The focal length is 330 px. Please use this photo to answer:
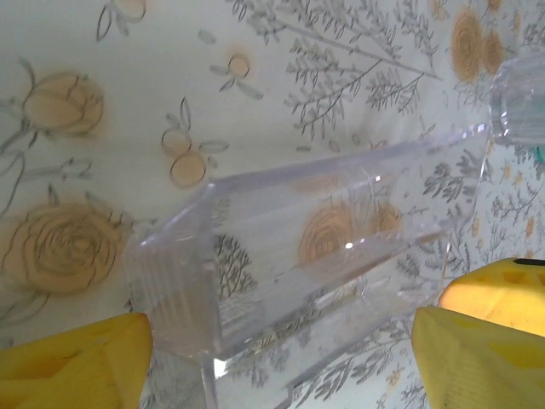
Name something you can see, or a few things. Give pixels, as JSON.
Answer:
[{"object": "clear box", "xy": [298, 247]}]

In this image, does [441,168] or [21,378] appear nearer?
[21,378]

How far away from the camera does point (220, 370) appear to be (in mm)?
128

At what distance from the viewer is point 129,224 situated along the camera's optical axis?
0.337 feet

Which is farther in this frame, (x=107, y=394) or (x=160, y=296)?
(x=160, y=296)

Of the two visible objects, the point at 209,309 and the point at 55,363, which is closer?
the point at 55,363

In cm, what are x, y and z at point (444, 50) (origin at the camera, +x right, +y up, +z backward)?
(10.5, 9.5, -20.3)

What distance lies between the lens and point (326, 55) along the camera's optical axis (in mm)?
145

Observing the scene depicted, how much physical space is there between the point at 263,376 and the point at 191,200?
0.273 feet

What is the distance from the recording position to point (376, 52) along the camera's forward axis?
165 mm

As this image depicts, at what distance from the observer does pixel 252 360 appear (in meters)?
0.137

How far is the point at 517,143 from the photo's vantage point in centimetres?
25.2

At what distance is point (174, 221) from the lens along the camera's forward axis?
0.111 meters

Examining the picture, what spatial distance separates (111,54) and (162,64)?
0.049 ft

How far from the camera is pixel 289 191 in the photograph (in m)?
0.140

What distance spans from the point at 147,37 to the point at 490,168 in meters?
0.264

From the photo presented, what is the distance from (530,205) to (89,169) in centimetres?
38.8

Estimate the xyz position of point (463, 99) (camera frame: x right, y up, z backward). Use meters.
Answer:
(0.128, 0.072, -0.223)
